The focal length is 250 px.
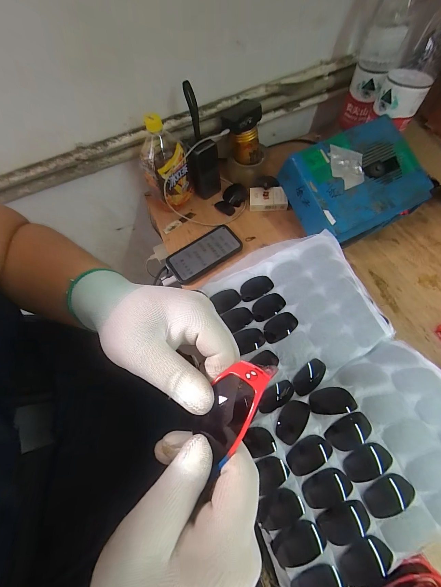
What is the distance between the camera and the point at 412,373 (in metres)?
0.32

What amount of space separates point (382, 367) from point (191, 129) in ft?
1.98

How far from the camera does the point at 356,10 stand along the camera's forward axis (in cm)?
56.9

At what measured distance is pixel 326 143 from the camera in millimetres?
497

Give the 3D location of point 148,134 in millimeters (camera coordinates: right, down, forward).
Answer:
(-152, -335, 530)

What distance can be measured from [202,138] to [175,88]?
0.308 feet

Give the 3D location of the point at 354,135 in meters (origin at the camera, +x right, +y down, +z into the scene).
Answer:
(0.262, -0.309, 0.492)

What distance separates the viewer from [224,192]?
2.104ft

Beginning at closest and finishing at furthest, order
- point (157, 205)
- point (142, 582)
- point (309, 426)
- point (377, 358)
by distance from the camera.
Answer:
point (142, 582) → point (309, 426) → point (377, 358) → point (157, 205)

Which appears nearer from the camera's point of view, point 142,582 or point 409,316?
point 142,582

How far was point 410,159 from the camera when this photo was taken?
50.2 centimetres

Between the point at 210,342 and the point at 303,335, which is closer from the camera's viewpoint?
the point at 210,342

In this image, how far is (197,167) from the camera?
56.3cm

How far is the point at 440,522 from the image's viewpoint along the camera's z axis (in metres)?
0.27

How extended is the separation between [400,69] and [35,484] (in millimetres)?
853

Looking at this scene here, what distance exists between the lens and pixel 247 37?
0.46 meters

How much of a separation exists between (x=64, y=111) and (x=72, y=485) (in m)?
0.58

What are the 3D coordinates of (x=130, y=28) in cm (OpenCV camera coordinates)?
(-12.5, -37.1, 35.3)

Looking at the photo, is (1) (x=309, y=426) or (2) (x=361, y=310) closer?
(1) (x=309, y=426)

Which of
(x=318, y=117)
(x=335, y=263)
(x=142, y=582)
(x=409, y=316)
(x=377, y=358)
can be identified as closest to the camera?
(x=142, y=582)

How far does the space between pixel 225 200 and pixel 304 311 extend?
39.2 centimetres

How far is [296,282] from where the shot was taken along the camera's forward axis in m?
0.40

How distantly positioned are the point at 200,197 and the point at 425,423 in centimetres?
59.8
